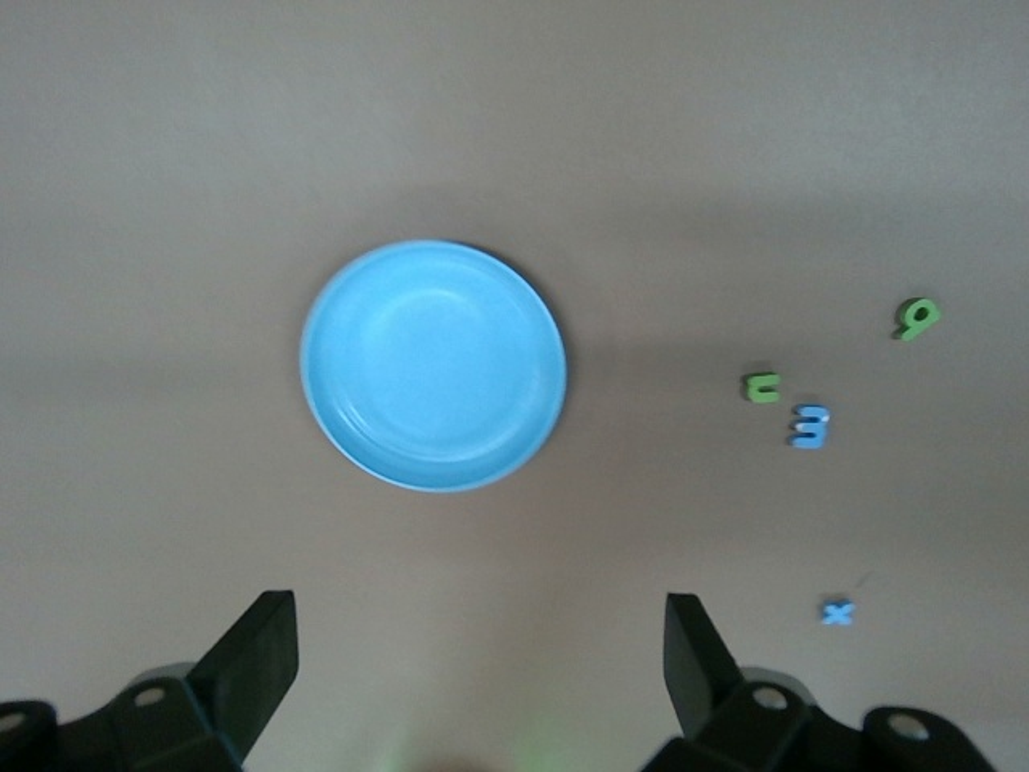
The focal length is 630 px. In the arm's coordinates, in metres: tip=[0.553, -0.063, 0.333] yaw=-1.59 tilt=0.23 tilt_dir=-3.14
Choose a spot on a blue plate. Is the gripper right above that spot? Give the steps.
Blue plate: at (434, 353)
Going straight down, the gripper lands at: (502, 338)
Gap right in the image ≈ -0.054 m
Gap up in the image ≈ -0.010 m
Image right, in the arm's axes = (cos(yaw), sin(yaw)) = (cos(-1.59), sin(-1.59)) = (-0.019, -1.000)
Image up, in the arm's axes = (-sin(yaw), cos(yaw)) = (1.000, -0.019)
Move = gap right · image right + gap up · image up = -0.054 · (-0.019, -1.000) + (-0.010) · (1.000, -0.019) = (-0.009, 0.054) m
New position = tip + move = (0.553, -0.063) + (-0.009, 0.054) = (0.544, -0.009) m
Distance to move = √((-0.009)² + 0.054²) = 0.055 m
Lined up (within 0.02 m)? 0.055 ≥ 0.02, so no
